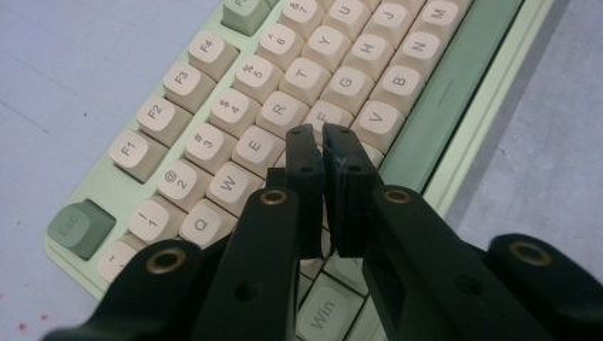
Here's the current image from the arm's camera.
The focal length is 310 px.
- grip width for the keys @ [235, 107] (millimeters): 16
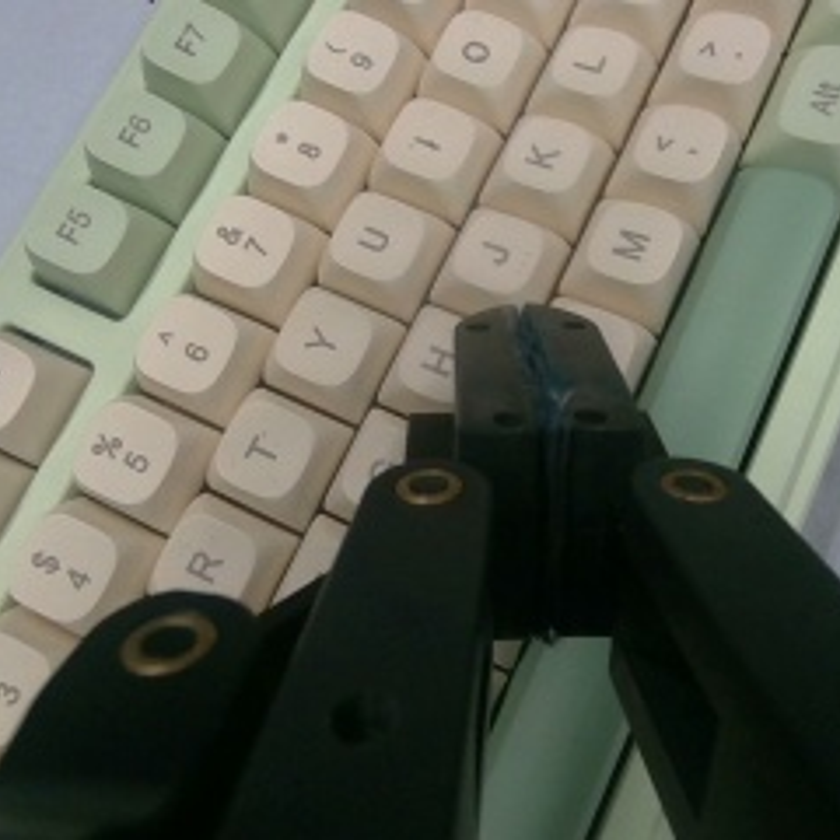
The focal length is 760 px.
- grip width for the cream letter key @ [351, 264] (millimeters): 17
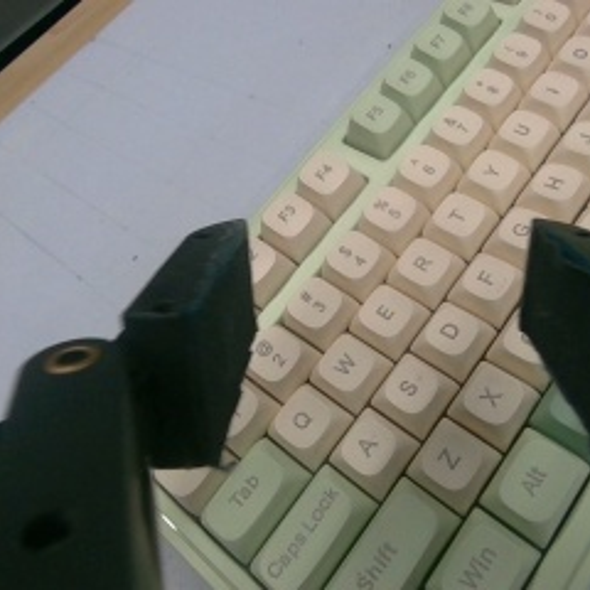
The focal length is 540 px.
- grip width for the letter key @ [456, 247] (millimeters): 17
